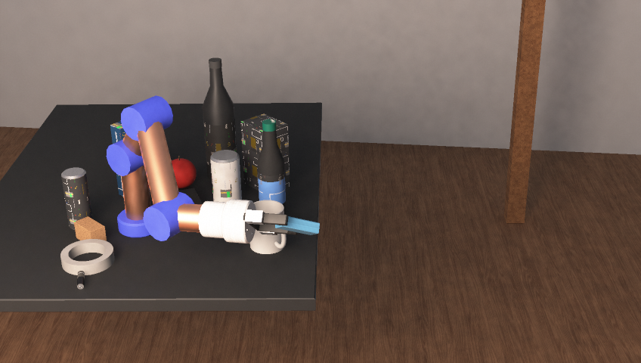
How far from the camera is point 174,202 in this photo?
178.3 centimetres

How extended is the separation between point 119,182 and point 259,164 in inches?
15.11

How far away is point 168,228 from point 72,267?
0.25 metres

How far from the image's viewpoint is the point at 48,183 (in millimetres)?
2248

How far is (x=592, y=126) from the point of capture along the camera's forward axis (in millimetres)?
4231

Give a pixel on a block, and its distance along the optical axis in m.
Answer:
(301, 226), 1.734 m

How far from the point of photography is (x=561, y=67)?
13.546ft

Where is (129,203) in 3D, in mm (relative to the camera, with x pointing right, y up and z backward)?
(-414, -48, -1982)

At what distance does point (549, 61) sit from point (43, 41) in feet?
7.87

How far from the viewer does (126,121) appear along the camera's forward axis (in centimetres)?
186.4

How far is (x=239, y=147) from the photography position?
2423 millimetres

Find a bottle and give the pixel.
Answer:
(271,166)

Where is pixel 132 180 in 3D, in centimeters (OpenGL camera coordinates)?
(-40.2, 0.2, -195.4)

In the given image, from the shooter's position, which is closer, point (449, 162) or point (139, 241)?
point (139, 241)

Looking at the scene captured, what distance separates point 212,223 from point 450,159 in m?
2.63

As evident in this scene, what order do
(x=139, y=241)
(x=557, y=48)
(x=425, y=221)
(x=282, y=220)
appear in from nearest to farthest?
(x=282, y=220) < (x=139, y=241) < (x=425, y=221) < (x=557, y=48)

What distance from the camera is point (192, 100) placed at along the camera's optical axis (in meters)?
4.46

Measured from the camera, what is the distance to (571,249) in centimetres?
349.8

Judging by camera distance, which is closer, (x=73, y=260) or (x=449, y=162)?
(x=73, y=260)
